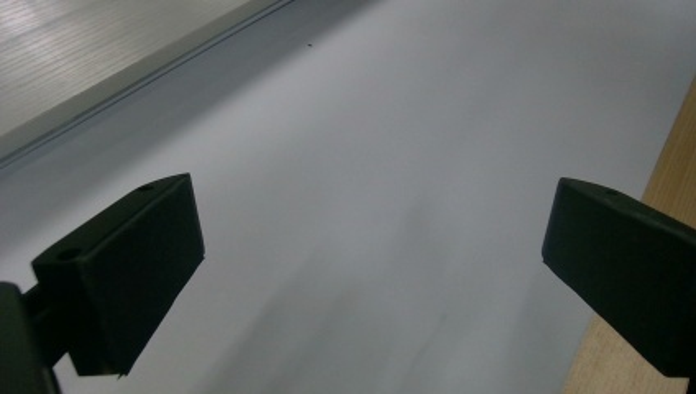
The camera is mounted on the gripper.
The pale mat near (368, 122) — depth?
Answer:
18.6 cm.
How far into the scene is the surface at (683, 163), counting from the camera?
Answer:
18.7 cm.
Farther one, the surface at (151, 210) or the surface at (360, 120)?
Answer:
The surface at (360, 120).
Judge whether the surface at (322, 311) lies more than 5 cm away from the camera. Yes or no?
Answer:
Yes.
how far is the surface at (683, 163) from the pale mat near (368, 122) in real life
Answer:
16.8 cm.
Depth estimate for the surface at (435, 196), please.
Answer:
16.3 cm.
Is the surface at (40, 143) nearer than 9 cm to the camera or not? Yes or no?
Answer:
No.
